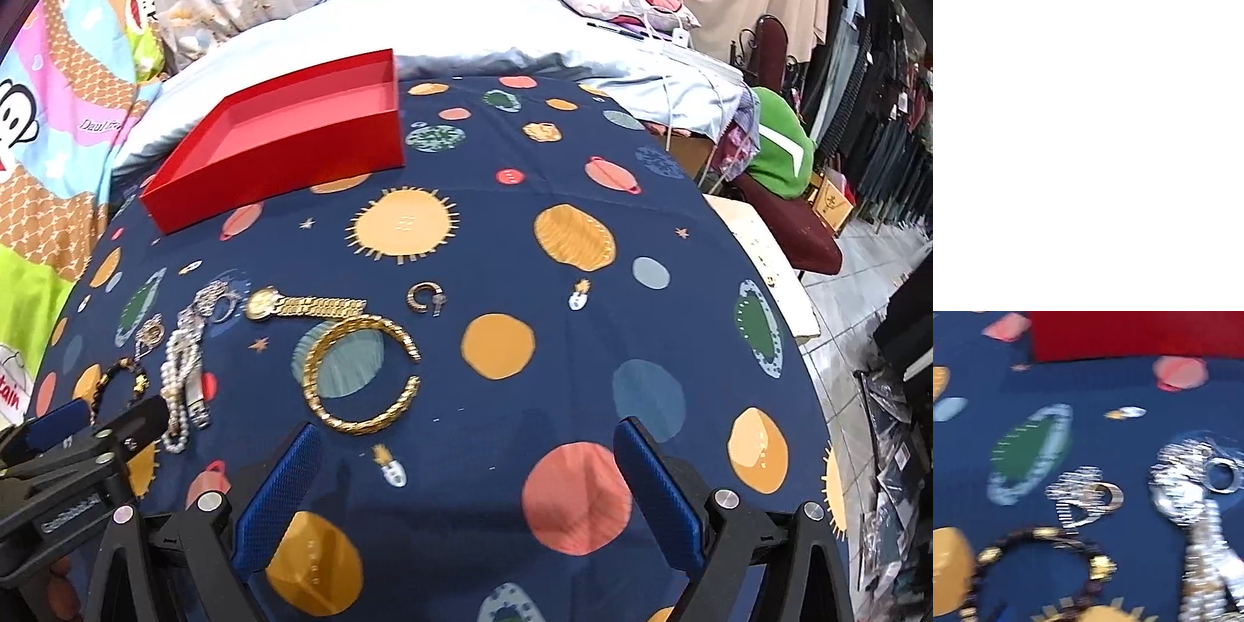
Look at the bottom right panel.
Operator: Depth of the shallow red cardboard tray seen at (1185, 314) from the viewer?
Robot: 0.208 metres
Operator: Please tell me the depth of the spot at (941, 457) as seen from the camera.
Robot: 0.201 metres
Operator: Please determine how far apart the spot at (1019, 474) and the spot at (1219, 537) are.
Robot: 0.110 metres
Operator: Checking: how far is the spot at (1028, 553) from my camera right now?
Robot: 0.157 metres
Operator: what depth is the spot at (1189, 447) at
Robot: 0.186 metres
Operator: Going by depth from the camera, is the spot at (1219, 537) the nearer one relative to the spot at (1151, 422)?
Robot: yep
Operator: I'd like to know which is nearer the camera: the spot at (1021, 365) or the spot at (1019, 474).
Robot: the spot at (1019, 474)
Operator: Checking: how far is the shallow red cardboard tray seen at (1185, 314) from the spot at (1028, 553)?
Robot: 0.179 metres
